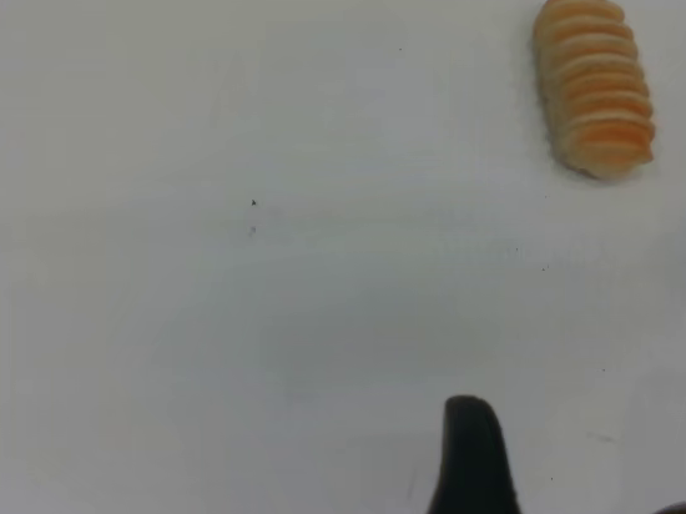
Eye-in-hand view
### In this picture, how far from the camera is the bread at x=596, y=82?
48.6 cm.

### What distance is the spot at x=503, y=172 from the camera at?
50.6 cm.

### For this image, determine the depth of the spot at x=556, y=71.
50.7 cm.

### Please determine how far apart the bread at x=596, y=82 and the spot at x=386, y=29 are.
16.7 cm.

### Quick sanity check: the spot at x=386, y=29 more than 40 cm out from the camera?
Yes.

### Of the spot at x=367, y=60 and the spot at x=634, y=134, which is a longer way from the camera?
The spot at x=367, y=60.

### Where along the depth axis is the spot at x=344, y=238, counting from the camera?
48.7 cm.

